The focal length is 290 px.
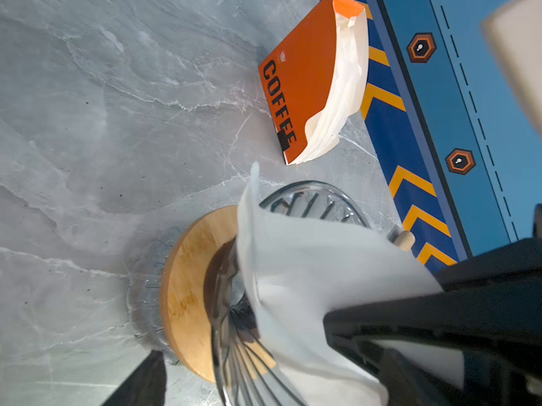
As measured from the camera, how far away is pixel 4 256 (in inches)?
7.70

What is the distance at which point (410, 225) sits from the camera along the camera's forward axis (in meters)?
0.620

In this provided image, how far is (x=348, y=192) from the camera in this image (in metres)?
0.458

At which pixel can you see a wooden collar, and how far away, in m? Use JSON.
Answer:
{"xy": [184, 287], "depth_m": 0.159}

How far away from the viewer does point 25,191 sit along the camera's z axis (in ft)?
0.682

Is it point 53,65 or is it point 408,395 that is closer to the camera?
point 408,395

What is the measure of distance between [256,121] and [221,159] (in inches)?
2.98

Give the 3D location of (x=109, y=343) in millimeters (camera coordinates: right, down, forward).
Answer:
(-122, 99, 224)

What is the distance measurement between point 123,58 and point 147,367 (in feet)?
0.879

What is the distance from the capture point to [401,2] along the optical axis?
487mm

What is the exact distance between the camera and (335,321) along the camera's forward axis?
4.61 inches

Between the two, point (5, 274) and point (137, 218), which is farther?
point (137, 218)

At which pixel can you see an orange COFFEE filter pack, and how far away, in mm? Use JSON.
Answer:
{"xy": [302, 75], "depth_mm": 321}

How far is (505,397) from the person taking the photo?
9.1 cm

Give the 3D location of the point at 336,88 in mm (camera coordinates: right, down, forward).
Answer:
(68, -112, 303)

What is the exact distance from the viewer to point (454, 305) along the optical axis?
9.1 cm

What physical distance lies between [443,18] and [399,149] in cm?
21.3

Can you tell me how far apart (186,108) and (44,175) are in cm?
13.6

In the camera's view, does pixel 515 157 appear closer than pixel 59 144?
No
